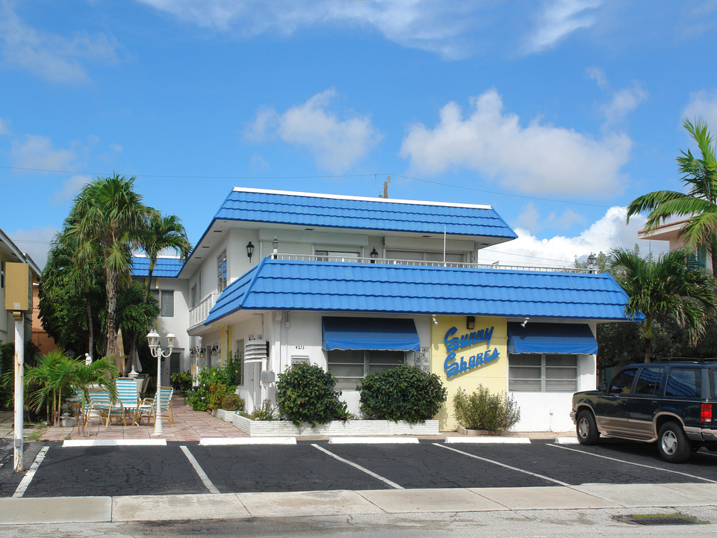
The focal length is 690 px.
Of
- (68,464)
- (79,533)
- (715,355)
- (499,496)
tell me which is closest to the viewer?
(79,533)

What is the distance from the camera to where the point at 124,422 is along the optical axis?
688 inches

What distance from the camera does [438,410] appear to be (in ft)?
57.1

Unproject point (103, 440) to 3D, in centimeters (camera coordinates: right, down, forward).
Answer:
(-536, 360, 1445)

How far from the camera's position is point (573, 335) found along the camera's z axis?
18756 millimetres

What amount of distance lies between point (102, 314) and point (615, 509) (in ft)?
79.4

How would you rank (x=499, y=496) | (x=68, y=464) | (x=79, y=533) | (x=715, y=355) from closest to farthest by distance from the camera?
(x=79, y=533)
(x=499, y=496)
(x=68, y=464)
(x=715, y=355)

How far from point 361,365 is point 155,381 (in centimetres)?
2107

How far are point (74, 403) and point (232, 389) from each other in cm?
525

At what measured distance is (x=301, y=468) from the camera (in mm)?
11850

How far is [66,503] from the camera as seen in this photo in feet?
29.0

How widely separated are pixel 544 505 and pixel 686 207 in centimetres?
1128

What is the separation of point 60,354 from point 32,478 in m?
7.37

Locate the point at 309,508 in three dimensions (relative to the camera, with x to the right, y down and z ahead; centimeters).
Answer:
(-63, 310, 890)

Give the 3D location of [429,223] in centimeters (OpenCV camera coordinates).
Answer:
(245, -158, 2366)

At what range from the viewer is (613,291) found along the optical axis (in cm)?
1891

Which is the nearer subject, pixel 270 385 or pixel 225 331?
pixel 270 385

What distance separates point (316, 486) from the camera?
1034 centimetres

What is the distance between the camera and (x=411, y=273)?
18002mm

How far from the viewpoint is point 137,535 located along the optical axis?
740 cm

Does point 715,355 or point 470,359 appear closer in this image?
point 470,359

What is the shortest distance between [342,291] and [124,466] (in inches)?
277
